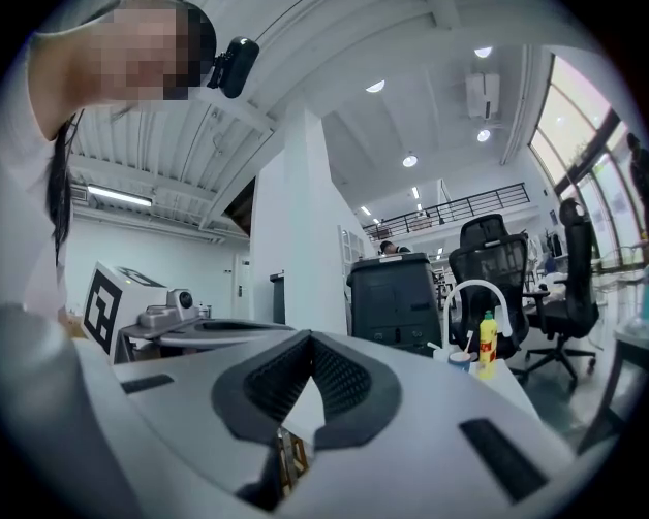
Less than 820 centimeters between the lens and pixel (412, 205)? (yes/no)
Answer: yes
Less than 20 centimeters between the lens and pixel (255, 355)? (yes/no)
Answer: yes
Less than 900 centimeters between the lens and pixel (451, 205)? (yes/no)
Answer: yes
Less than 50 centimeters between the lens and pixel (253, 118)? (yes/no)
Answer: no
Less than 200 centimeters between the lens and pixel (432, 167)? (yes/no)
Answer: no
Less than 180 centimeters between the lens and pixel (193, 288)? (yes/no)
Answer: no
